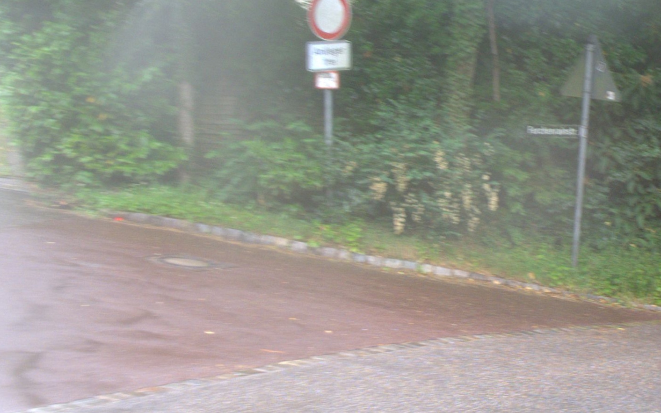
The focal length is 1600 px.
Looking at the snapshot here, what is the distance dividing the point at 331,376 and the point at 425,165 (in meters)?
6.97

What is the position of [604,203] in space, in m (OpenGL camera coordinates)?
(3.33, 0.03, -19.45)

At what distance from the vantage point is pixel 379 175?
1839 centimetres

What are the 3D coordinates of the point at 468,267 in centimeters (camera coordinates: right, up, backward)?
(156, -69, -1815)

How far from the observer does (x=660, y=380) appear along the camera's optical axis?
13.0 meters

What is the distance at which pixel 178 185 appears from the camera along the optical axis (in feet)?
63.0

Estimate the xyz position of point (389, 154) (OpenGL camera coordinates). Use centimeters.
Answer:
(67, 59, -1814)

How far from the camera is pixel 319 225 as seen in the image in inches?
712

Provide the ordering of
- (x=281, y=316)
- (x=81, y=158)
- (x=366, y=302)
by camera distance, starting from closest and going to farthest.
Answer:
(x=281, y=316)
(x=366, y=302)
(x=81, y=158)

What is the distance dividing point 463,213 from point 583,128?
69.2 inches

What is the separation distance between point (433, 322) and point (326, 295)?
1132mm

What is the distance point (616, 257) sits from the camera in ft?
62.3

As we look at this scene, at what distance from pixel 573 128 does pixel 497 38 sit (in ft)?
5.00

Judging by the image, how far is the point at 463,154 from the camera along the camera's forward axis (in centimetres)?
1795

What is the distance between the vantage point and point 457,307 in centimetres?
1604

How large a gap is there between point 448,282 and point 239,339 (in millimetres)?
5526

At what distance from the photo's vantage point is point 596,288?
1849cm

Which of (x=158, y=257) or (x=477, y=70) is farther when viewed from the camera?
(x=477, y=70)

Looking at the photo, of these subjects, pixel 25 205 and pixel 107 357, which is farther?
pixel 25 205

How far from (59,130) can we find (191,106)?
5.31 ft

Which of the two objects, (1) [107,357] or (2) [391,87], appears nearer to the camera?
(1) [107,357]

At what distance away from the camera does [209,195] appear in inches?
731

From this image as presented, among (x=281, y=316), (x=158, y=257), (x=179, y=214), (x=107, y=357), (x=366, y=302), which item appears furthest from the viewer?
(x=179, y=214)
